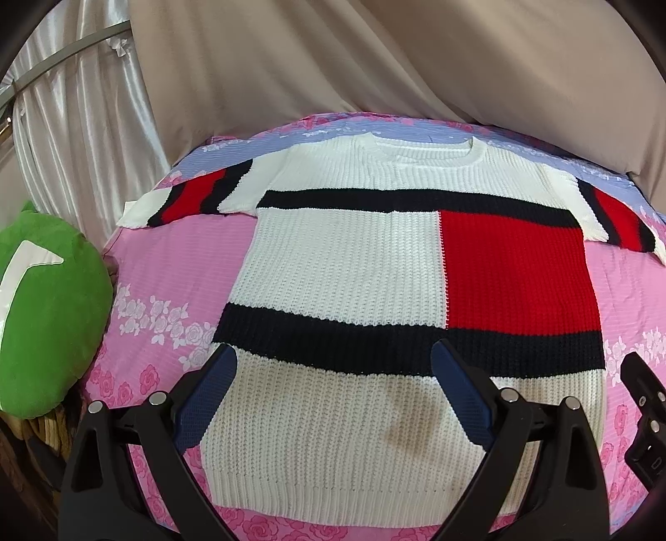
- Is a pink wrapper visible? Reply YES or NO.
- NO.
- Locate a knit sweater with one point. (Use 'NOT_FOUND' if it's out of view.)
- (400, 266)
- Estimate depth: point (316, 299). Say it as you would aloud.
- Twenty-four centimetres.
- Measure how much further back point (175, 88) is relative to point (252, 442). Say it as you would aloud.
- Twenty-three centimetres.
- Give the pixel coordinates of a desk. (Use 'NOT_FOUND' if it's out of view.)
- NOT_FOUND
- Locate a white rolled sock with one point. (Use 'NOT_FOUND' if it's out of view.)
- NOT_FOUND
